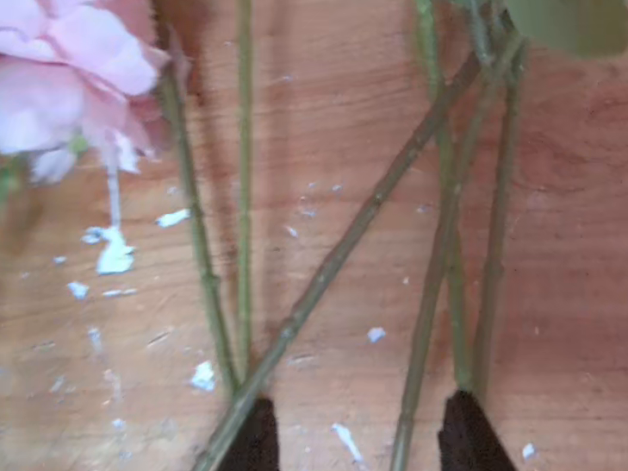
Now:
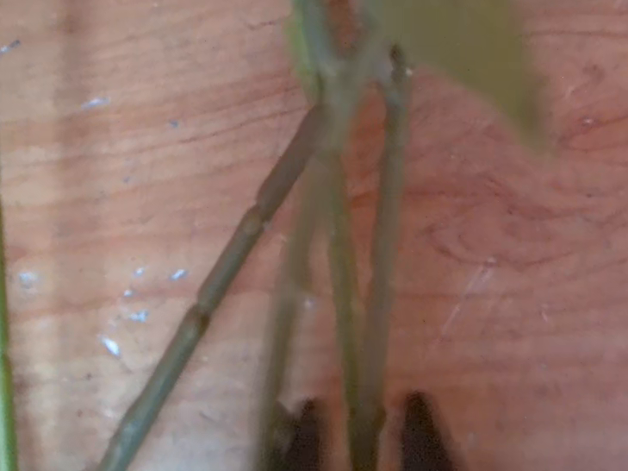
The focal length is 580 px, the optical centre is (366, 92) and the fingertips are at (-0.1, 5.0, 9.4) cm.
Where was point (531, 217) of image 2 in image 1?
[570, 162]
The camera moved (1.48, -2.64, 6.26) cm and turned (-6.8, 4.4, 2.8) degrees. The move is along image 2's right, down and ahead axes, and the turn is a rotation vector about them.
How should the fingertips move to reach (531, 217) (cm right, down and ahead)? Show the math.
In image 1: (570, 162)
Lens distortion: small
Corrected for the turn = (570, 162) rotated by (6.8, -4.4, -2.8) degrees = (521, 83)
Parallax in y = 83 − 217 = -134 px
Pixels from centre = 83 − 92 = -9 px
Depth = (focal length × move down − pixels from centre × move ahead) ÷ parallax = (580 × (-2.64) − (-9) × 6.26) ÷ (-134) = (-1531.2 − (-56.34)) ÷ (-134) = -1474.86 ÷ (-134) = 11.0 cm
Right of the camera ≈ 3.1 cm
Down from the camera ≈ 2.2 cm
From the fingertips = (right, down, depth) − fingertips = (3.1, 2.2, 11.0) − (-0.1, 5.0, 9.4) = (3.2, -2.8, 1.6) cm
Between the fingers? no
